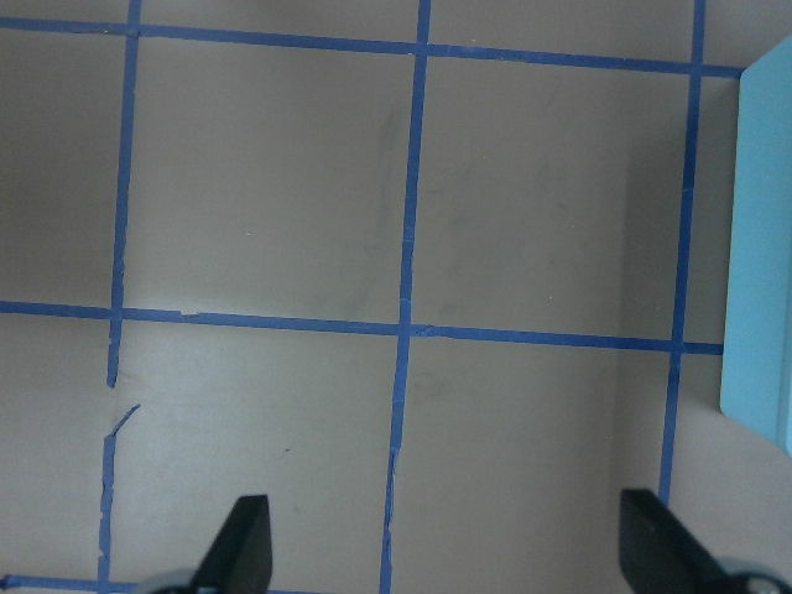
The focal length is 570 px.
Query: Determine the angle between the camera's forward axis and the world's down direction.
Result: About 3°.
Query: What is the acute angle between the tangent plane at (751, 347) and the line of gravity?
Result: About 3°.
